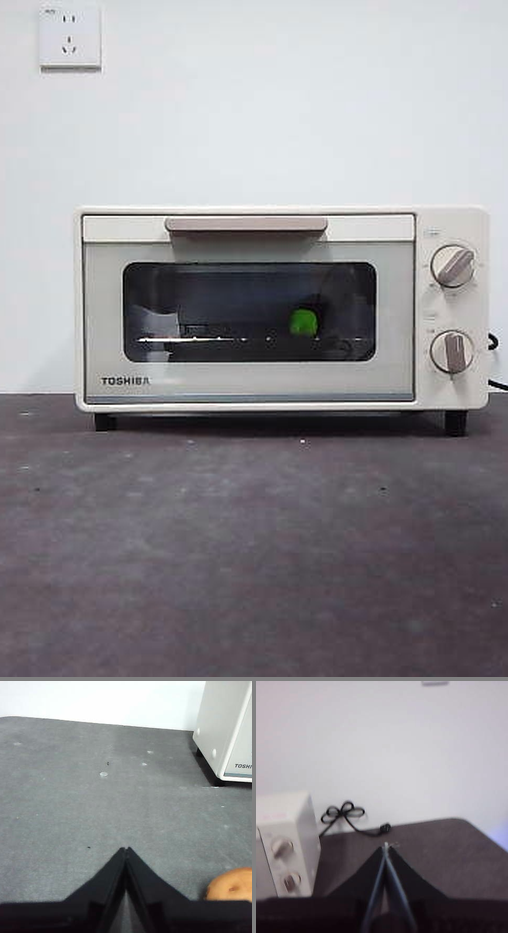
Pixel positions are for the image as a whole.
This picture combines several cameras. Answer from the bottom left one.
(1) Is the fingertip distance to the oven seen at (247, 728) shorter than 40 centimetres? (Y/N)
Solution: Y.
